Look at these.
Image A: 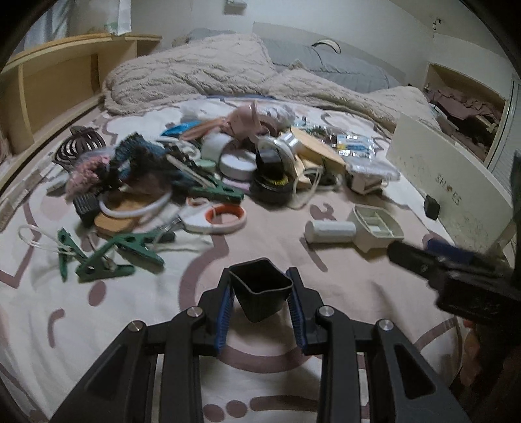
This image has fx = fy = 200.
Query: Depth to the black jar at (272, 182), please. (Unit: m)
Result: 0.198 metres
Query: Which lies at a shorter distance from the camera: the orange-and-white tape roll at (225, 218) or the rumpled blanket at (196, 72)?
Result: the orange-and-white tape roll
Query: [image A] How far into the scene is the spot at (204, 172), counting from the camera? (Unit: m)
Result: 0.191 metres
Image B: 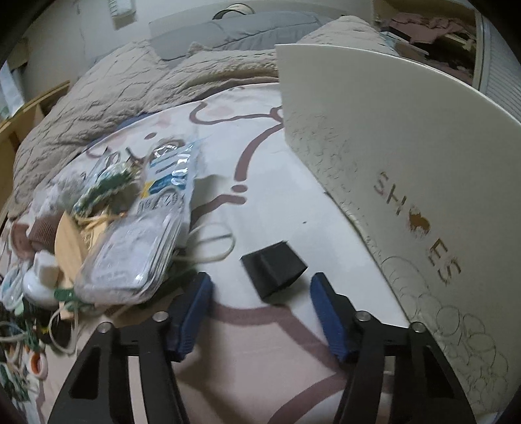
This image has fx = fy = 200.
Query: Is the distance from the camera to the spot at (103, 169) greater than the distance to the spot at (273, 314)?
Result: yes
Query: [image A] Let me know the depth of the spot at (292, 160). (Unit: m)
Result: 0.205 metres
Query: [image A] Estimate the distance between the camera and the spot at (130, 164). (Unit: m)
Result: 0.149 metres
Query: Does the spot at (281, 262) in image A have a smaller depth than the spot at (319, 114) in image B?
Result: no
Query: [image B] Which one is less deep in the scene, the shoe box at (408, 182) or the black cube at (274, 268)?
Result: the shoe box
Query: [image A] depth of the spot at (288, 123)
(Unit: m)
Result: 0.266 metres
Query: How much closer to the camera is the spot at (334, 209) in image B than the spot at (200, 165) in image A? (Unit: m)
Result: 0.053 metres
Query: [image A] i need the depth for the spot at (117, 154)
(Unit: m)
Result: 0.145 metres
